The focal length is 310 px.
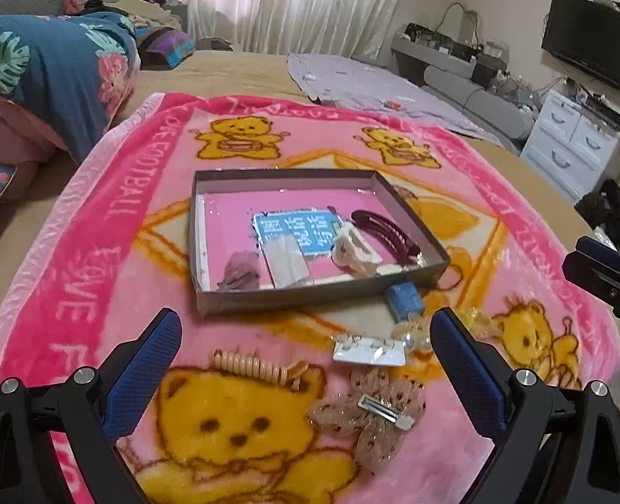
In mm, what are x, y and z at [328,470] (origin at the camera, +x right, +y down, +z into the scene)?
(16, 176, 200)

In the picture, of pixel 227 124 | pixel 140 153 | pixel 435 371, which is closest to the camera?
pixel 435 371

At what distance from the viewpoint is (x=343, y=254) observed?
364 millimetres

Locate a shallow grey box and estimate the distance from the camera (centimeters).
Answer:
(305, 300), 31.0 centimeters

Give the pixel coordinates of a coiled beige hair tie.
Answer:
[255,367]

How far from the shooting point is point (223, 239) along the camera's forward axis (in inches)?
14.60

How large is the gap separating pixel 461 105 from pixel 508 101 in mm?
374

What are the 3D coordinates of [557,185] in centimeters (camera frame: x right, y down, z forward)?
(136.4, -33.3, 124.8)

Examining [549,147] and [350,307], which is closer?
[350,307]

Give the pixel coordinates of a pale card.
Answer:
[287, 260]

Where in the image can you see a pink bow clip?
(372, 414)

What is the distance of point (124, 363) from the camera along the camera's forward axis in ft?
0.238

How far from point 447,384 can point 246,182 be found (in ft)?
1.250

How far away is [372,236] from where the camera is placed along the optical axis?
0.425 meters

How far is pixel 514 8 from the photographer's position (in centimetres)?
139.8

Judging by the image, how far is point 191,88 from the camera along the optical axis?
839 mm

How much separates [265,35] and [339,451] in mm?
2869

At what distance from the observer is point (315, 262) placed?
369 mm

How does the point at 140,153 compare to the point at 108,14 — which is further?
the point at 108,14

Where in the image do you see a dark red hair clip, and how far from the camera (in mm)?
(387, 233), 414 mm

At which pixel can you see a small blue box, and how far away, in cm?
(404, 297), 32.3 cm

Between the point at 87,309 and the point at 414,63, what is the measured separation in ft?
10.060

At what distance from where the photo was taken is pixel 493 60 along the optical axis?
1.727 metres
